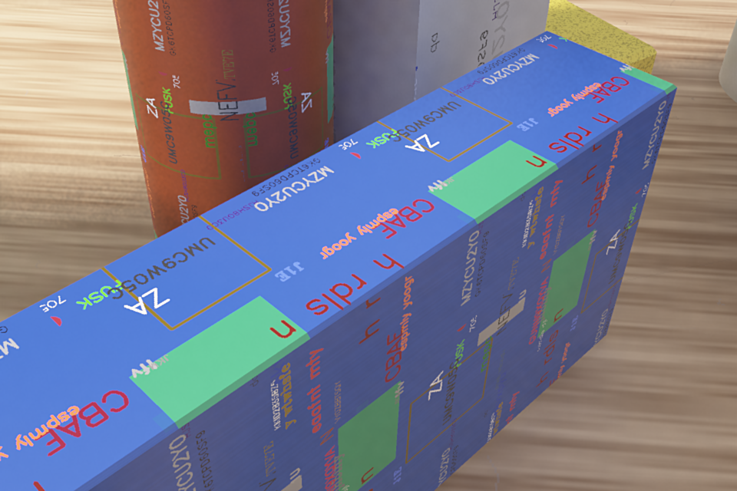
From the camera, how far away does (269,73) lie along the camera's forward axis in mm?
203

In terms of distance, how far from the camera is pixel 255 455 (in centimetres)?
14.7

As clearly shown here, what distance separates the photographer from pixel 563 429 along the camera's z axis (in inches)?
9.18

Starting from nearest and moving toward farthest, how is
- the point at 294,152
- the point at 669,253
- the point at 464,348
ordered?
the point at 464,348 < the point at 294,152 < the point at 669,253

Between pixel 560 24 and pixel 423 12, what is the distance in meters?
0.14

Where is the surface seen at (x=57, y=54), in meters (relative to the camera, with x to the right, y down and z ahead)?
(-0.135, -0.083, 0.380)

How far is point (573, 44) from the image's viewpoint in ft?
0.71

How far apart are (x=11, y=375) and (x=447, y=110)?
10.6 cm

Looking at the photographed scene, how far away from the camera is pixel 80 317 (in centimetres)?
14.3

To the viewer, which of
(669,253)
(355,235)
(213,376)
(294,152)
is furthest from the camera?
(669,253)

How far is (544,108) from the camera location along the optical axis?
194mm

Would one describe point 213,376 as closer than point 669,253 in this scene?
Yes

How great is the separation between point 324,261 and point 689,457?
0.418ft

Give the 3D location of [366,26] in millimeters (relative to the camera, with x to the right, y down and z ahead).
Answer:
(-1, -57, 229)

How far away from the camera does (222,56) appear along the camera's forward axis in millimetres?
197

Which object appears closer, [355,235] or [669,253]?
[355,235]

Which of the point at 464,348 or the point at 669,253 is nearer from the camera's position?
the point at 464,348

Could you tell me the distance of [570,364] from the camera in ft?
0.81

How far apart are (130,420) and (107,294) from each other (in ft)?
0.09

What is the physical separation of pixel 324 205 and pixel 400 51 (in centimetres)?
7.6

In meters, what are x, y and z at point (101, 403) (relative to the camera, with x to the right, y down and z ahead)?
(-0.039, 0.023, 0.130)

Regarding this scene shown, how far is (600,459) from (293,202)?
114 mm

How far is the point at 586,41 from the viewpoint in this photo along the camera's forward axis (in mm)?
329
